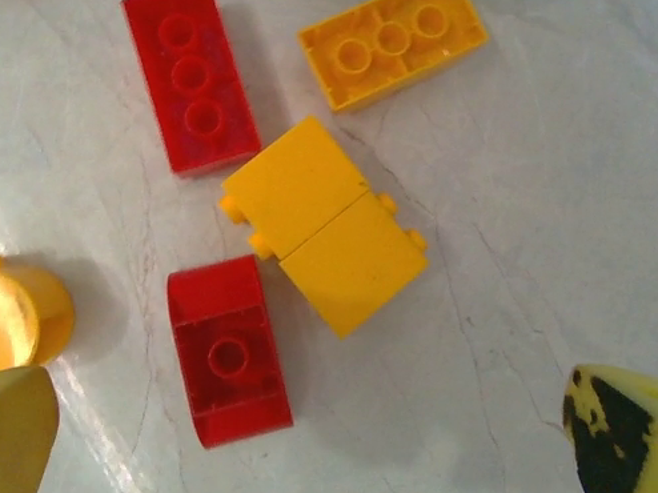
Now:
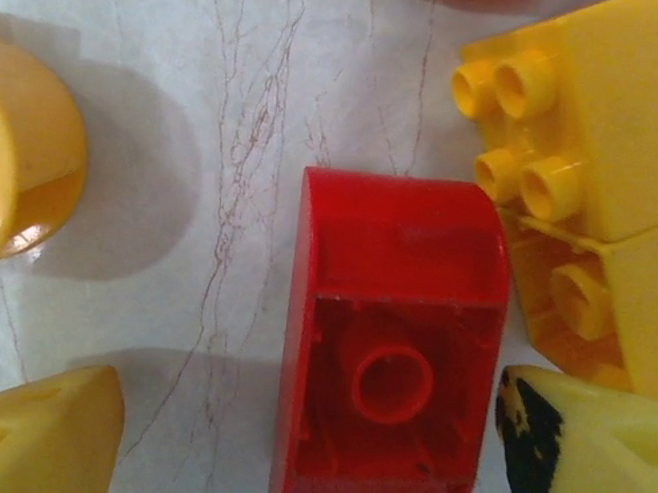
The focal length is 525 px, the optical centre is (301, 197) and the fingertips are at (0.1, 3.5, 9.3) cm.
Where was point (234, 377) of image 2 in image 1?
[174, 392]
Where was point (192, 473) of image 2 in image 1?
[170, 452]
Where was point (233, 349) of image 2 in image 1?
[169, 377]
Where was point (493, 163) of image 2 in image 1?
[251, 241]
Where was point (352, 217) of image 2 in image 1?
[187, 288]
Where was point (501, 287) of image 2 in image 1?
[257, 295]
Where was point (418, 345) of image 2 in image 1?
[236, 336]
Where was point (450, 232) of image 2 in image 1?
[232, 279]
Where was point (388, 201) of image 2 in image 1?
[202, 276]
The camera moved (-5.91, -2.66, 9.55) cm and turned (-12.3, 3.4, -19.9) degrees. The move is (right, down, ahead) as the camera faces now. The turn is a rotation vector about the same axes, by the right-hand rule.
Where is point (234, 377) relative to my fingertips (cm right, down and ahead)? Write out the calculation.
Match in image 1: (174, 392)
Lens distortion: small
Without the rotation = (174, 392) rotated by (12.3, -3.4, 19.9) degrees = (109, 218)
Shift in y = 218 - 377 = -159 px
Pixels from centre = 218 - 197 = 21 px
Depth = (focal length · move down - pixels from centre · move ahead) / shift = (525 · (-2.66) - 21 · 9.55) / (-159) = (-1396.5 - 200.55) / (-159) = -1597.05 / (-159) = 10.0 cm
Right of the camera = (x - centre x) · depth / focal length = (234 - 301) · 10.0 / 525 = -1.3 cm
Down from the camera = (y - centre y) · depth / focal length = (377 - 197) · 10.0 / 525 = 3.4 cm
Offset = (right, down, depth) - fingertips = (-1.3, 3.4, 10.0) - (0.1, 3.5, 9.3) = (-1.4, -0.1, 0.7) cm
Would the fingertips close on that exact spot? maybe
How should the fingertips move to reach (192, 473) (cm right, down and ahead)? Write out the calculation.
Match in image 1: (170, 452)
Lens distortion: small
Without the rotation = (170, 452) rotated by (12.3, -3.4, 19.9) degrees = (90, 269)
Shift in y = 269 - 473 = -204 px
Pixels from centre = 269 - 197 = 72 px
Depth = (focal length · move down - pixels from centre · move ahead) / shift = (525 · (-2.66) - 72 · 9.55) / (-204) = (-1396.5 - 687.6) / (-204) = -2084.1 / (-204) = 10.2 cm
Right of the camera = (x - centre x) · depth / focal length = (192 - 301) · 10.2 / 525 = -2.1 cm
Down from the camera = (y - centre y) · depth / focal length = (473 - 197) · 10.2 / 525 = 5.4 cm
Offset = (right, down, depth) - fingertips = (-2.1, 5.4, 10.2) - (0.1, 3.5, 9.3) = (-2.2, 1.9, 0.9) cm
Would the fingertips close on that exact spot? no
